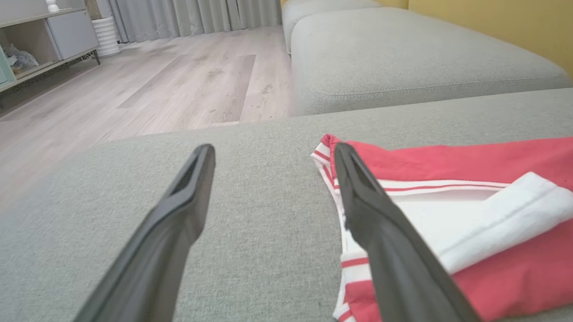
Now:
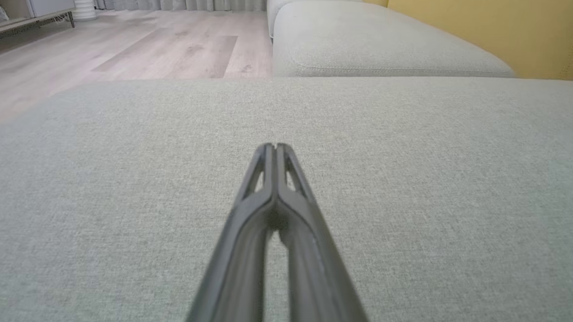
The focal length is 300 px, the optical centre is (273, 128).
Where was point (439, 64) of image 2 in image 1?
[478, 76]
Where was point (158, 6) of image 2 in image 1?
[178, 33]
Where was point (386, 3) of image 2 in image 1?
[406, 5]
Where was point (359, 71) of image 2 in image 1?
[388, 94]
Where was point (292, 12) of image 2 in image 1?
[307, 29]
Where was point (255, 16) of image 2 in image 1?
[272, 31]
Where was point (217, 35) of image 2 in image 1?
[236, 56]
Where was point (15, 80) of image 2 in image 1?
[47, 124]
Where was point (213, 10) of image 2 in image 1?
[229, 30]
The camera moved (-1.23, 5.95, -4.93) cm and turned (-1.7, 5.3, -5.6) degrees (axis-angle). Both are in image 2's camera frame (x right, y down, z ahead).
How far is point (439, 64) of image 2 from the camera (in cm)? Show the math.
In image 1: (478, 76)
Lens distortion: small
Corrected for the turn = (478, 76) rotated by (1.7, -5.3, 5.6) degrees = (445, 88)
Shift in y = 88 - 64 = 24 px
Pixels from centre = 88 - 128 = -40 px
Depth = (focal length · move down - pixels from centre · move ahead) / shift = (300 · 5.95 - (-40) · (-4.93)) / 24 = (1785 - 197.2) / 24 = 1587.8 / 24 = 66.2 cm
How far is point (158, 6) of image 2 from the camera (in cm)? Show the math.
In image 1: (178, 33)
Lens distortion: small
Corrected for the turn = (178, 33) rotated by (1.7, -5.3, 5.6) degrees = (156, 9)
Shift in y = 9 - 6 = 3 px, too small to triangulate
Depth ≈ 353.9 cm
